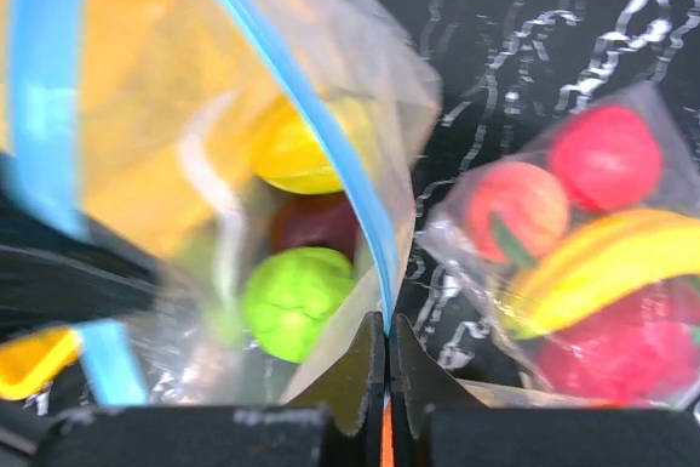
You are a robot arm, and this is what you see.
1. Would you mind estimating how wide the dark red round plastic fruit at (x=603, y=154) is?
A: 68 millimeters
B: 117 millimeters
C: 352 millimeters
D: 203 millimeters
A
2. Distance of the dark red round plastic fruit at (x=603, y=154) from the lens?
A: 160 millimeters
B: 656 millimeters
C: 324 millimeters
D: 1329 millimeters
C
